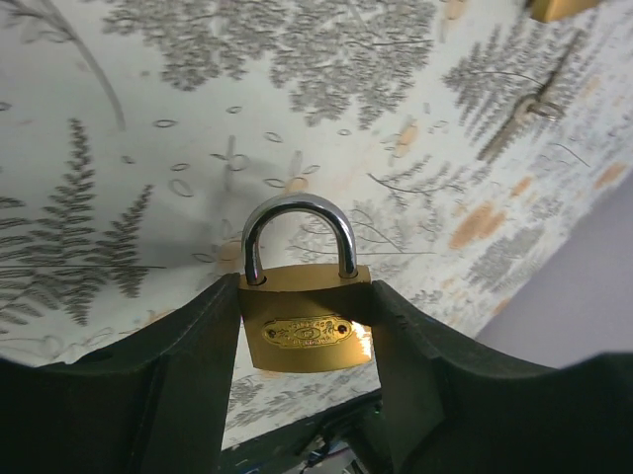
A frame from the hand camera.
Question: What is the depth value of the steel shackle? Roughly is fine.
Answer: Estimated at 13 cm.

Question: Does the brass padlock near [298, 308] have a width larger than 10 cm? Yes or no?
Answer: no

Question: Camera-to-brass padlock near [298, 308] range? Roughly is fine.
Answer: Somewhere near 14 cm.

